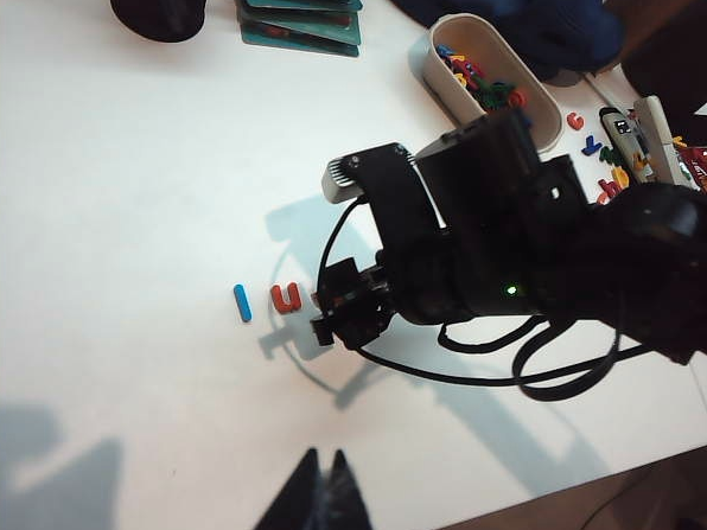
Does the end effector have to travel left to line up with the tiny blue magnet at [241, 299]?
Yes
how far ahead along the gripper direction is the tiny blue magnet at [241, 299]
Approx. 29.8 centimeters.
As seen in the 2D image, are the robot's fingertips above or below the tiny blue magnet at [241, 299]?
Below.
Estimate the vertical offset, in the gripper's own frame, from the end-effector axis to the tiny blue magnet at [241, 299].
Down 16.4 centimeters.
